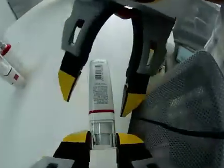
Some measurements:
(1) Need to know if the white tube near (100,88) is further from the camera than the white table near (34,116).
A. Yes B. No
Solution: B
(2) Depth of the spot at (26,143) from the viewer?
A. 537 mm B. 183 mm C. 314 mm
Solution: B
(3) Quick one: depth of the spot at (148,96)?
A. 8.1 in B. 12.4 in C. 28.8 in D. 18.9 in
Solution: A
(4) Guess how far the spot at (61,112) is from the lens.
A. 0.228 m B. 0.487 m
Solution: A
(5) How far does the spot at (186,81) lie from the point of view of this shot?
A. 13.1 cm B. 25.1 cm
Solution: A
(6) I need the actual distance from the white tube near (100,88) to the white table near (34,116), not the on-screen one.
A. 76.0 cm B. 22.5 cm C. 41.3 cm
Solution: B
